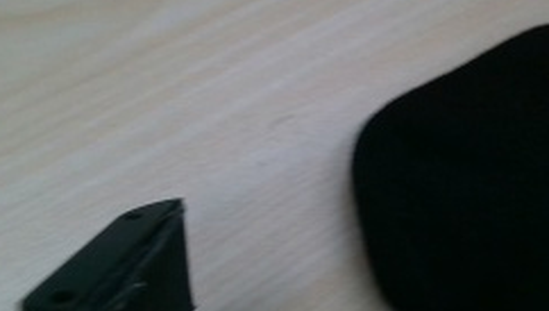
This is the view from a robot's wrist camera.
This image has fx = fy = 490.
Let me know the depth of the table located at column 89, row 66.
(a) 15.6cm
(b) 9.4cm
a

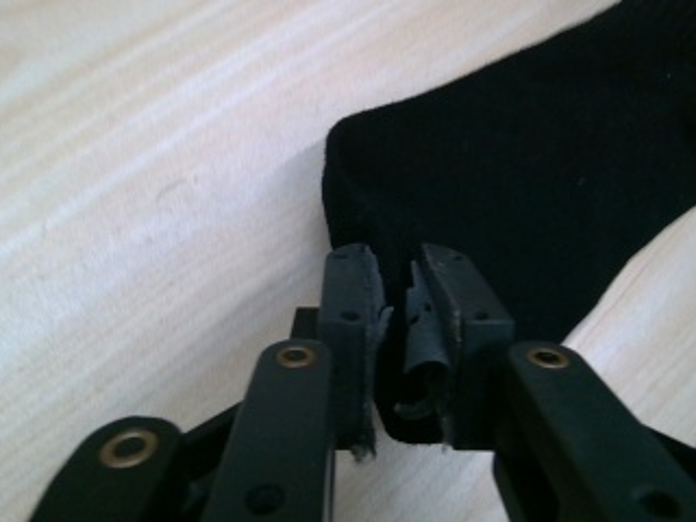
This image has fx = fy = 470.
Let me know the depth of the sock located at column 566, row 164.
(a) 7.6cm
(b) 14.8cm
b

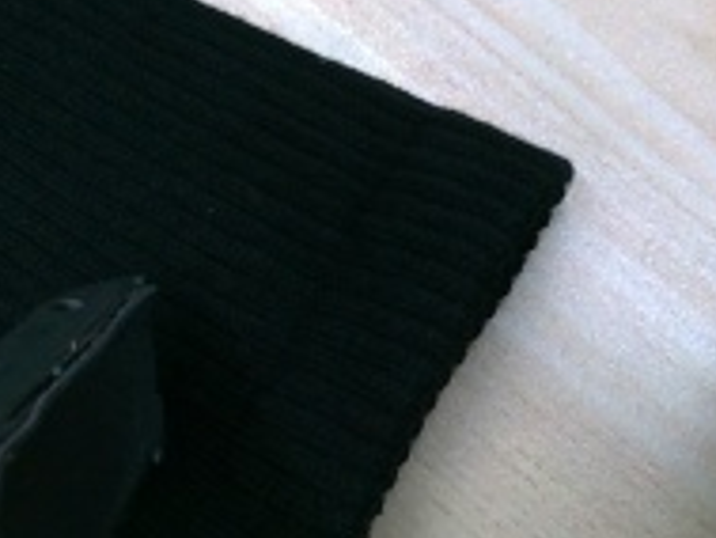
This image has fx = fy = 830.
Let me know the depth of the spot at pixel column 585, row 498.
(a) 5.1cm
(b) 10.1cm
b

